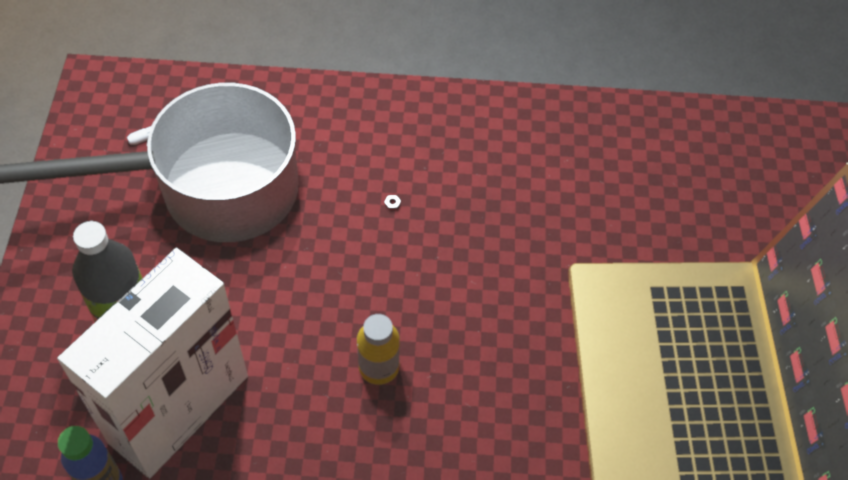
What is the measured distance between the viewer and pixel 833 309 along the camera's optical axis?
3.646 feet

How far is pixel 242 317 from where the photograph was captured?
123.7 centimetres

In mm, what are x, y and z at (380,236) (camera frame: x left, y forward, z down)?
(53, 1301, -4)

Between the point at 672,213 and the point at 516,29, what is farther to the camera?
the point at 516,29

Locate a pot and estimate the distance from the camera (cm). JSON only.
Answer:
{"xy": [205, 161], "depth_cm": 134.9}

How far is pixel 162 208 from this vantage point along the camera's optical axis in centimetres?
131.5

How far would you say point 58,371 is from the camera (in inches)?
47.07

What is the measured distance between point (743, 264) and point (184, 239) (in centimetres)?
66.8

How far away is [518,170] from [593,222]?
0.385 feet

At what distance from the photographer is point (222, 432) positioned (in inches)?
45.75

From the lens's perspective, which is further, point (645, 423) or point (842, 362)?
point (645, 423)

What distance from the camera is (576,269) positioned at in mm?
1269

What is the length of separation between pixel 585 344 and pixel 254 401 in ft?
1.23

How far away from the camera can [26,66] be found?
2.62m

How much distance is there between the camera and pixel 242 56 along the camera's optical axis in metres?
2.65

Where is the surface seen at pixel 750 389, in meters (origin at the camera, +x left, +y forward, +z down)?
(-0.362, 1.192, 0.166)

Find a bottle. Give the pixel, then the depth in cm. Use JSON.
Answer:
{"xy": [86, 456], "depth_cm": 103.8}

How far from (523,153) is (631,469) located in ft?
1.42
